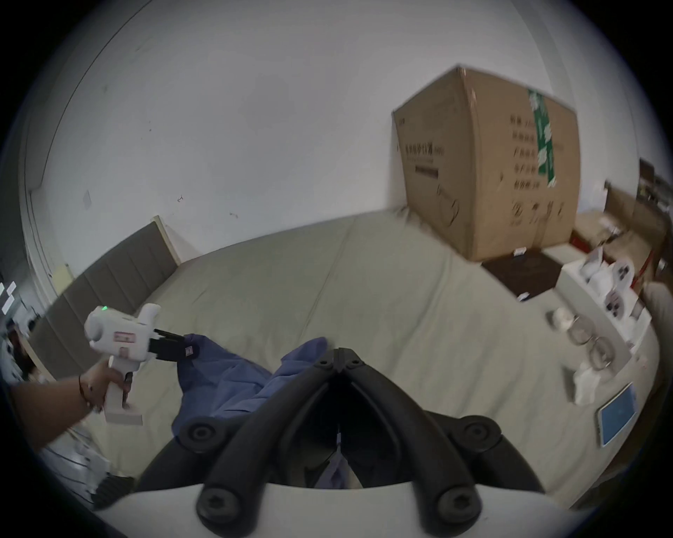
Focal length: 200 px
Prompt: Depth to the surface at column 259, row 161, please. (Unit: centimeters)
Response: 86.0 cm.

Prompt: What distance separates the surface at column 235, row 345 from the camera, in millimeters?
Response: 383 mm.

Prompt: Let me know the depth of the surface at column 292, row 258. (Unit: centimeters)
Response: 69.9 cm.

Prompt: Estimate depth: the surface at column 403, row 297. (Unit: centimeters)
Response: 40.4 cm.

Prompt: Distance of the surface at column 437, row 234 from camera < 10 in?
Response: No.

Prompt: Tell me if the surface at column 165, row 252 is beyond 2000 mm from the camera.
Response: No.

